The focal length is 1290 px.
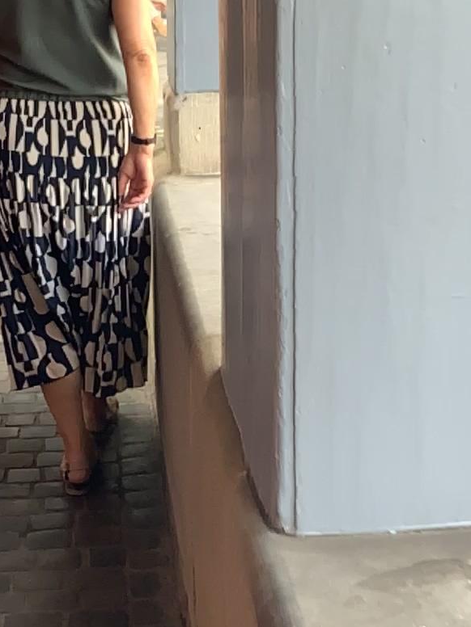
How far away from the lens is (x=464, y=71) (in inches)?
53.0

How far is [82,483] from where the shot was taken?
10.7 feet

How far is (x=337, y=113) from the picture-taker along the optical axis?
1.35 m

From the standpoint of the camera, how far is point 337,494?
4.79 ft

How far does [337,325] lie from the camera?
4.61 ft

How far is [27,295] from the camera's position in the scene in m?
3.12

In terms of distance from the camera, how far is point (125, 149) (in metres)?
3.06
